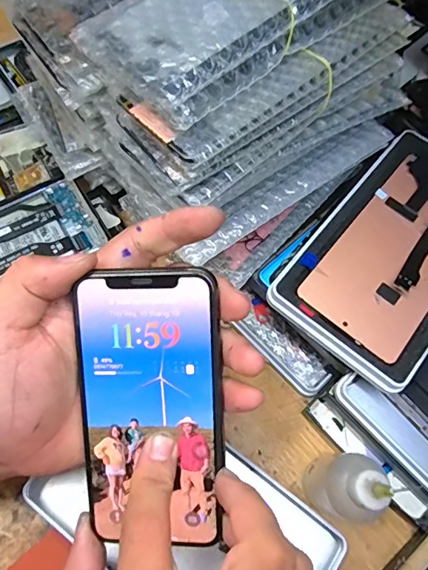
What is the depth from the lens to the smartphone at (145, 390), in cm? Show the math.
Edge pixels: (162, 268), (175, 545)
Actual size across the view ~ 13.6 cm
Size in the image = sqrt((175 - 162)**2 + (545 - 268)**2) = 277 px
Focal length ~ 450 px
Distance = focal length * actual size / size in the image = 450 * 13.6 / 277 = 22.1 cm
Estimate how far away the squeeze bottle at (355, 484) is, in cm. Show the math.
Edge pixels: (304, 490), (409, 490)
Actual size across the view ~ 6.1 cm
Size in the image = 409 - 304 = 105 px
Distance = focal length * actual size / size in the image = 450 * 6.1 / 105 = 26.1 cm
